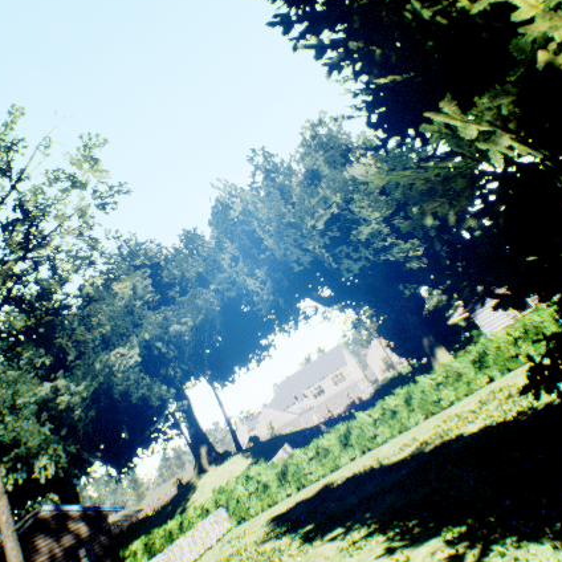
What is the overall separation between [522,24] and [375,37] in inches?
119

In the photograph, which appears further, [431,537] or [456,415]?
[456,415]

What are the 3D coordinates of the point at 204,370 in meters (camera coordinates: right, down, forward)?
(-9.97, 11.15, 55.16)

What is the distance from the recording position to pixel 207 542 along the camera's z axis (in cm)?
2506

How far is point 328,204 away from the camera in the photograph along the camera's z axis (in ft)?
98.7

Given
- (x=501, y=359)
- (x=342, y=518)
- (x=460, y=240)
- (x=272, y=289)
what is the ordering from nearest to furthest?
1. (x=460, y=240)
2. (x=342, y=518)
3. (x=501, y=359)
4. (x=272, y=289)

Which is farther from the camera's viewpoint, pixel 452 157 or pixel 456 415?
pixel 456 415

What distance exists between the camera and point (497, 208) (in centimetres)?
684

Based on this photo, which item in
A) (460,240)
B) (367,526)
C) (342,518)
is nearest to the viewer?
(460,240)

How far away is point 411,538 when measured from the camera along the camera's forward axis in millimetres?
10126

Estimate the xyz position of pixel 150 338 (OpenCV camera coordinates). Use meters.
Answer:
(-13.13, 5.57, 42.08)

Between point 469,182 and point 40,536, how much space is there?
104 ft

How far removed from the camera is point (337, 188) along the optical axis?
31.4m

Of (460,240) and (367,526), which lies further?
(367,526)

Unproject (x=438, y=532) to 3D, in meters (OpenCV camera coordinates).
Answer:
(3.14, 5.05, 9.66)

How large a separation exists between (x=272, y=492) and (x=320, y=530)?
1259 centimetres

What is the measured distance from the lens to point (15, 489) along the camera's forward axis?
35.8m

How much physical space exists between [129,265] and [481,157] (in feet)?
175

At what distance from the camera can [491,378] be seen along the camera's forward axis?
24.2 m

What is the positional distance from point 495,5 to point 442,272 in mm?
5243

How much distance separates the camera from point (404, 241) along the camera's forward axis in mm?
36400

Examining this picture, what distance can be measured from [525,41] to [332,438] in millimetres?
23962

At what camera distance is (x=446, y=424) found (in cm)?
1981
